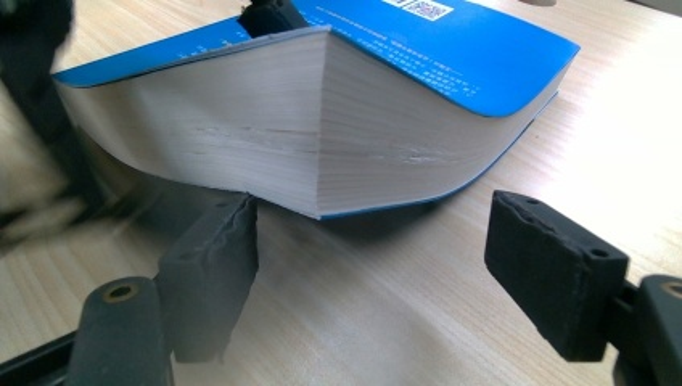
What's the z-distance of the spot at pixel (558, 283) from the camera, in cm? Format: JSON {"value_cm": 7.1}
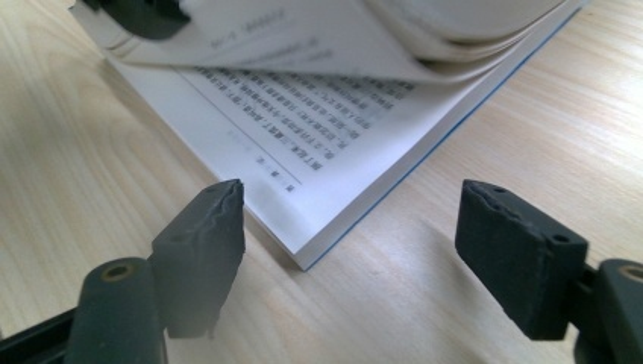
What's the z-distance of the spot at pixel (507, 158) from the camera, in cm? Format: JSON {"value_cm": 13.2}
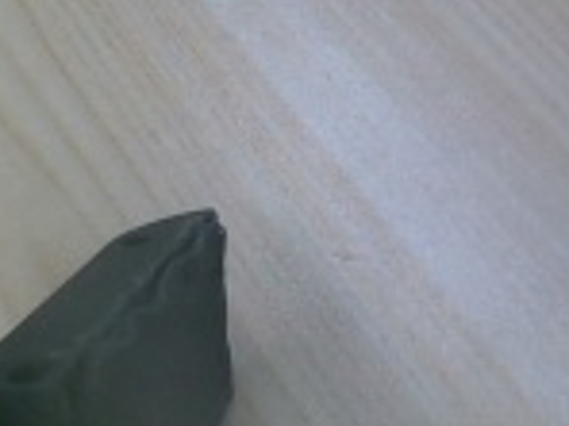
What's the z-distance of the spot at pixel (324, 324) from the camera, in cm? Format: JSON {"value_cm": 11.0}
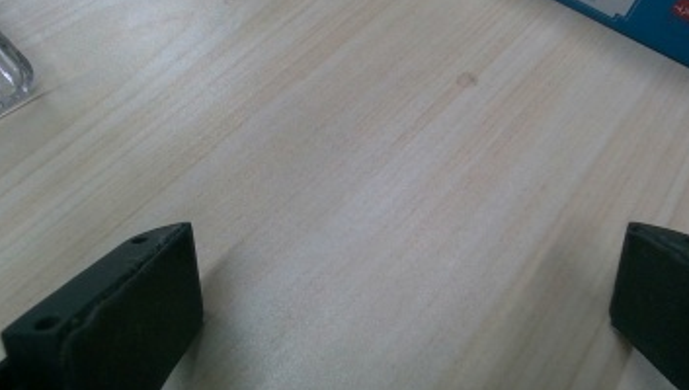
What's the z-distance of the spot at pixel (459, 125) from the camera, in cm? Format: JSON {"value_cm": 12.0}
